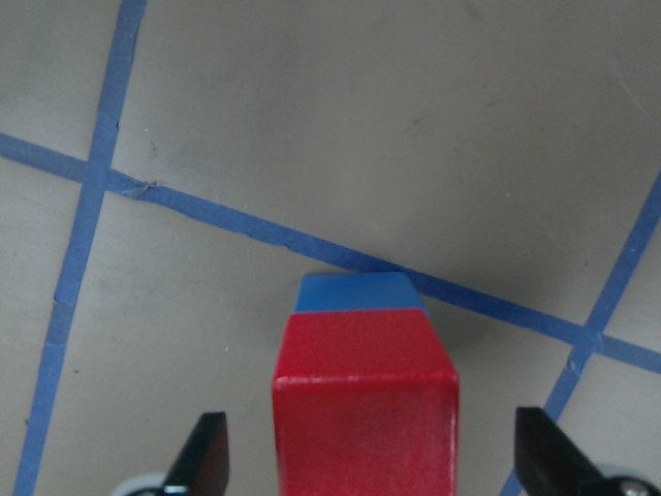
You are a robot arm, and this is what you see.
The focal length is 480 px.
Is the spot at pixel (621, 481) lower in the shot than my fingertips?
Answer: Yes.
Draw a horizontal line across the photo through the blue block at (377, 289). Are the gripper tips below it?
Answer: Yes.
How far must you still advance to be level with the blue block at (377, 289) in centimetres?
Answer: The approach depth from the fingertips to the blue block at (377, 289) is about 3.8 centimetres.
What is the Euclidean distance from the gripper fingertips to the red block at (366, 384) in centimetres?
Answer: From the fingertips, the distance to the red block at (366, 384) comes to 3.8 centimetres.
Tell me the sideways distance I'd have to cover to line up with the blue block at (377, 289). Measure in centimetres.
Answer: The arm's lateral step to align the jaws with the blue block at (377, 289) is 0.6 centimetres right.
